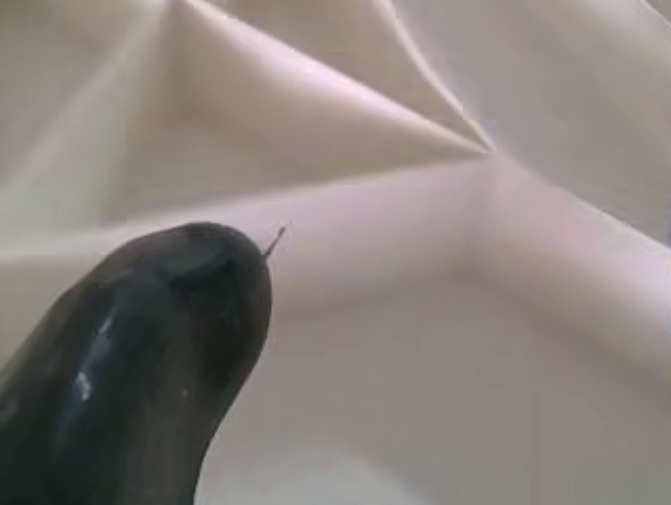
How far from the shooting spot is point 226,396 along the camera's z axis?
3.68 inches

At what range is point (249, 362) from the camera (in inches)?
3.82

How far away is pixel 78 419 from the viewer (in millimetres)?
62

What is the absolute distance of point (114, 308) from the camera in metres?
0.07

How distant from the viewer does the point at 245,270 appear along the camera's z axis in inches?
3.63

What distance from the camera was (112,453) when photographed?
0.06 meters

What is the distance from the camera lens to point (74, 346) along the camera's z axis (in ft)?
0.22
